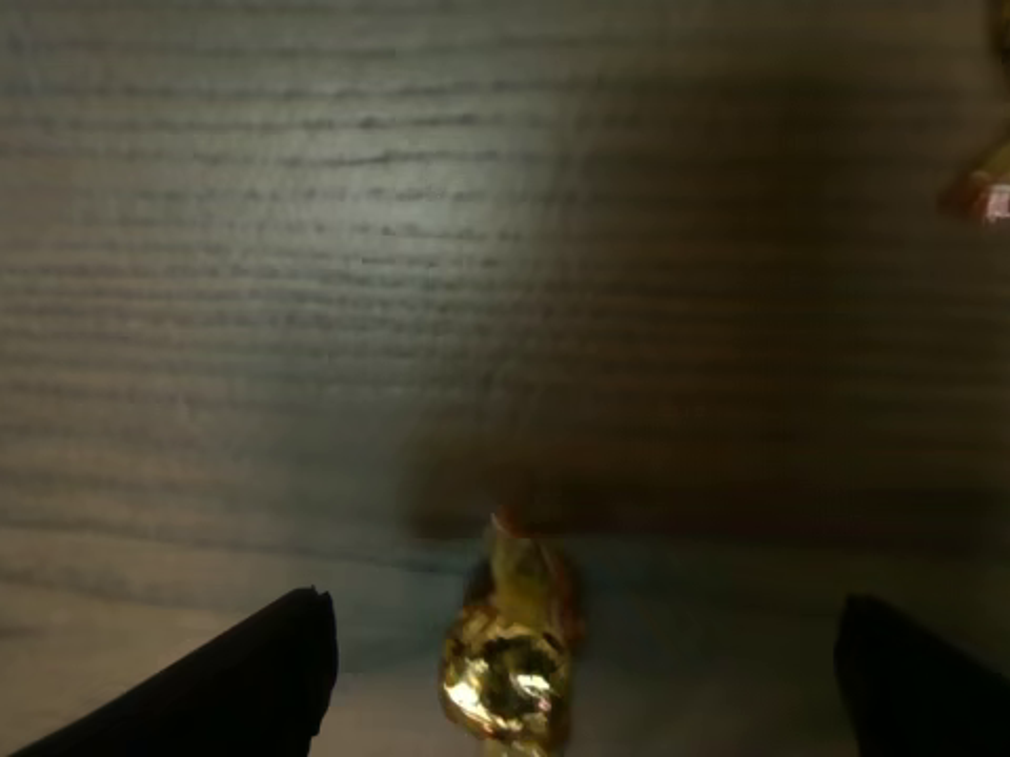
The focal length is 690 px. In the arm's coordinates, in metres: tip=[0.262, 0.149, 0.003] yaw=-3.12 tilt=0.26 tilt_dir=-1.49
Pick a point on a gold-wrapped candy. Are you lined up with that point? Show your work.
Gold-wrapped candy: pixel (506, 673)
Where the gripper would land: (599, 535)
Offset right in the image ~ -0.014 m
Offset up in the image ~ -0.019 m
Image right, in the arm's axes = (cos(yaw), sin(yaw)) = (cos(-3.12), sin(-3.12)) = (-1.000, -0.022)
Image up, in the arm's axes = (-sin(yaw), cos(yaw)) = (0.022, -1.000)
Move = offset right * image right + offset up * image up = -0.014 * (-1.000, -0.022) + (-0.019) * (0.022, -1.000) = (0.014, 0.019) m
Target = tip + move = (0.262, 0.149) + (0.014, 0.019) = (0.276, 0.168) m
Distance to move = sqrt(0.014**2 + 0.019**2) = 0.024 m
Lined up (within 0.02 m)? 0.024 >= 0.02, so no
